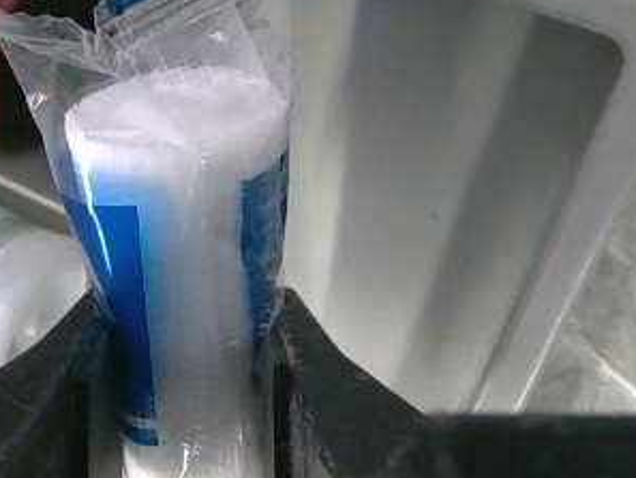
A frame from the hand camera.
how far away is the surface at (542, 5) from the surface at (200, 363)
Roughly is fine. Answer in a sentence.
The distance from the surface at (200, 363) to the surface at (542, 5) is 7 cm.

Work out which of the surface at (360, 309) and the surface at (350, 378) is closer to the camera. Answer in a sentence.
Comparing how far the surface at (360, 309) and the surface at (350, 378) are from the camera, the nearer is the surface at (350, 378).

In terms of distance to the camera, which is greater: the surface at (555, 181) or the surface at (343, 434)? Answer in a sentence.
Of the pair the surface at (555, 181) and the surface at (343, 434), the one farther out is the surface at (555, 181).

From the camera's point of view, which is nearer: the surface at (200, 363) or the surface at (7, 391)? Answer in a sentence.
Measured from the camera, the closer of the surface at (200, 363) and the surface at (7, 391) is the surface at (7, 391).

How far off is the surface at (542, 5) from whoever took this picture? Roughly is fine. Answer in a sentence.
The estimated depth of the surface at (542, 5) from the camera is 12 cm.

